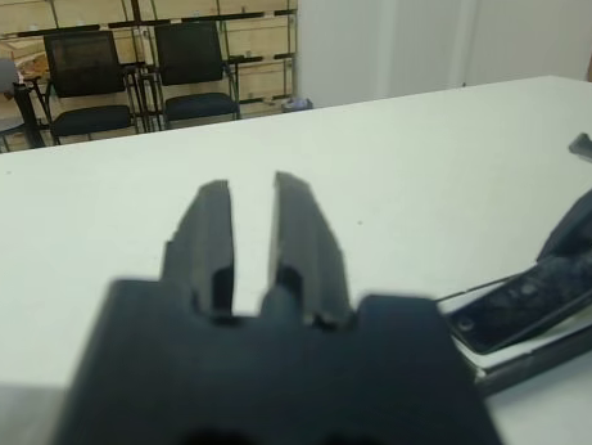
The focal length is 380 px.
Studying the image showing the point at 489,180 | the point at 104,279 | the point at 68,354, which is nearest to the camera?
the point at 68,354

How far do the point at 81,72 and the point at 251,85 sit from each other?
1.101m

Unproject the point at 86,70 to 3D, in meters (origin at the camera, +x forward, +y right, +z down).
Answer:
(2.099, -1.234, -0.903)

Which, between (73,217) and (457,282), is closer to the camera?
(457,282)

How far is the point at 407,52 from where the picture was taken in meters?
2.517

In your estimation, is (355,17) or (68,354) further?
(355,17)

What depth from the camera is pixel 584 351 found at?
0.735 ft

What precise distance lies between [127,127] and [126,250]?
2.249 meters

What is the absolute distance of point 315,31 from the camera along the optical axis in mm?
2509

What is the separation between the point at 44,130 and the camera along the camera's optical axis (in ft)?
6.832

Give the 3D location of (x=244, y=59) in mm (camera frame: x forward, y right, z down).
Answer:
(2572, -353, -1120)

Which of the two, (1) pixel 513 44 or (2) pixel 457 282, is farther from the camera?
(1) pixel 513 44

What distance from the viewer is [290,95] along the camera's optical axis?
2775mm

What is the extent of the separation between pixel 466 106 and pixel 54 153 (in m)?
0.687

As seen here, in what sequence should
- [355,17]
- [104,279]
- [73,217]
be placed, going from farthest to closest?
[355,17] → [73,217] → [104,279]

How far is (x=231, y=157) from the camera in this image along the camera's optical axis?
50.6 centimetres

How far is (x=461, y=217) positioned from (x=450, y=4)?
2534 millimetres

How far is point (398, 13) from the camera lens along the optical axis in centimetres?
241.3

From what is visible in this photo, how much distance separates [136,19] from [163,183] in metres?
2.413

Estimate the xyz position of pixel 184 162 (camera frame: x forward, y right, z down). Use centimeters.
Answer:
(49.4, -15.0, -8.0)

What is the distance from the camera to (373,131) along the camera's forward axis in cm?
58.4

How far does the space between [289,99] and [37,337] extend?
2.734m

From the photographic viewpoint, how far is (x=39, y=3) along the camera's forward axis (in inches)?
85.14
